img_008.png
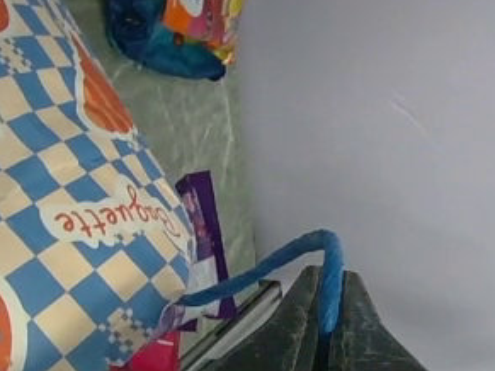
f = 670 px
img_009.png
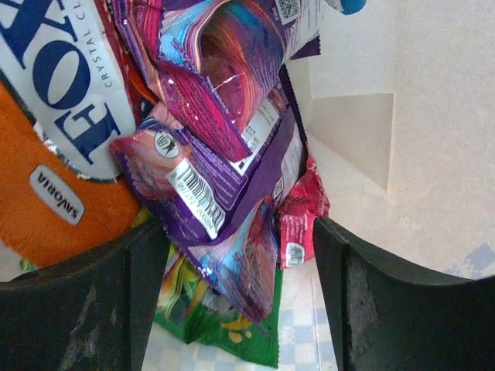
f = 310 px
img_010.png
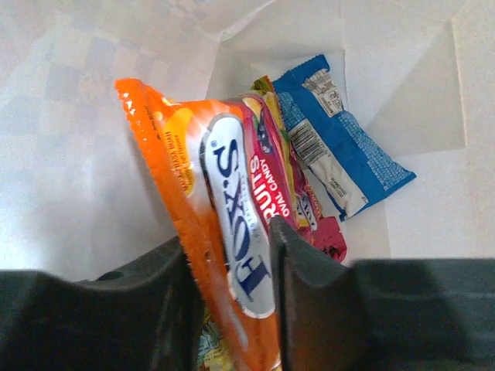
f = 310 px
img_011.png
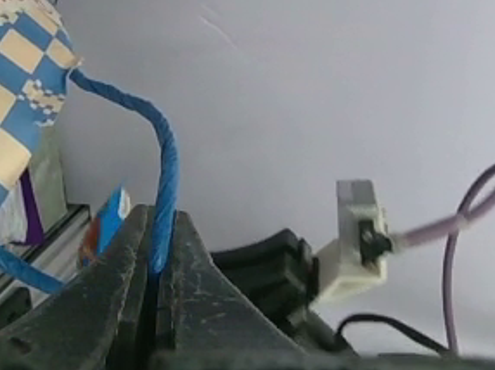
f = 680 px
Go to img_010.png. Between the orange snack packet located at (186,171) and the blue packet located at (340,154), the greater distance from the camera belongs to the blue packet.
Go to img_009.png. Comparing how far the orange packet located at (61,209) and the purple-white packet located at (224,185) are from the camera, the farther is the purple-white packet.
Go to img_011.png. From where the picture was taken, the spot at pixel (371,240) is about 40.8 cm away.
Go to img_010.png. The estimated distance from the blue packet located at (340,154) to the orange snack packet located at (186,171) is 15.8 cm.
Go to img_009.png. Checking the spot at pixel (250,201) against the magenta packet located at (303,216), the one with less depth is the spot at pixel (250,201).
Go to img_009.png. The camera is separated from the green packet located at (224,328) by 17.9 cm.
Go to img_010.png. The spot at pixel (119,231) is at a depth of 15.3 cm.
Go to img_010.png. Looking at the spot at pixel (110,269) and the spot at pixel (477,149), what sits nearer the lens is the spot at pixel (110,269).
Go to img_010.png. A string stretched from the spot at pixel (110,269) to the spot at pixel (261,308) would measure 7.7 cm.
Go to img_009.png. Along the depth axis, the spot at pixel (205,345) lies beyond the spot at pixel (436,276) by 10.4 cm.
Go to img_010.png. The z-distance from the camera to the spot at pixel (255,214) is 13.2 cm.
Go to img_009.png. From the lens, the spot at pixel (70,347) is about 6.9 cm away.
